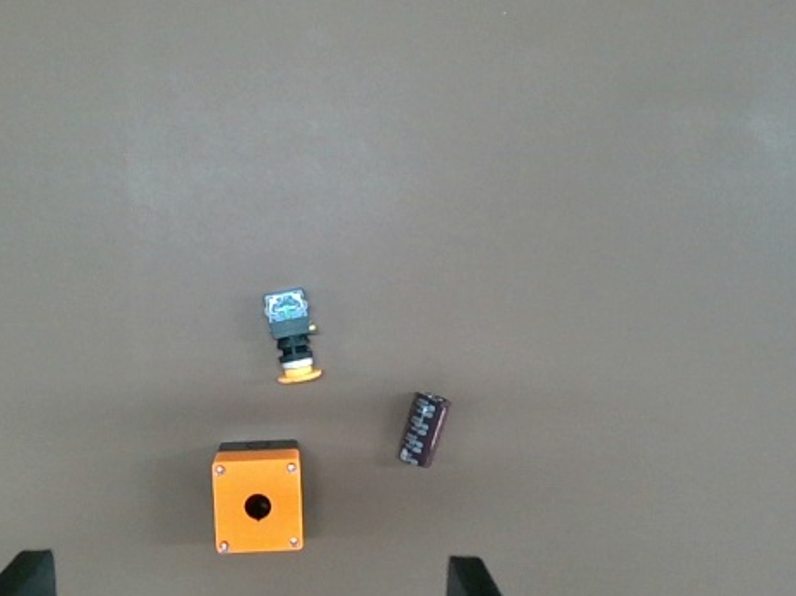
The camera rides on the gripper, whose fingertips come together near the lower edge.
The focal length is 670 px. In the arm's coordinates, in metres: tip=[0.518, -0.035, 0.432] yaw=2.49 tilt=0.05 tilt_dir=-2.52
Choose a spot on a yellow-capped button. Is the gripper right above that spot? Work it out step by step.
Yellow-capped button: pixel (294, 339)
Where the gripper would land: (278, 361)
Offset right in the picture ~ 0.014 m
Offset up in the picture ~ 0.021 m
Picture right, in the arm's axes = (cos(yaw), sin(yaw)) = (cos(2.49), sin(2.49)) = (-0.795, 0.606)
Picture up, in the arm's axes = (-sin(yaw), cos(yaw)) = (-0.606, -0.795)
Move = offset right * picture right + offset up * picture up = 0.014 * (-0.795, 0.606) + 0.021 * (-0.606, -0.795) = (-0.024, -0.008) m
Target = tip + move = (0.518, -0.035) + (-0.024, -0.008) = (0.494, -0.043) m
Distance to move = sqrt((-0.024)**2 + (-0.008)**2) = 0.025 m
Lined up (within 0.02 m)? 0.025 >= 0.02, so no
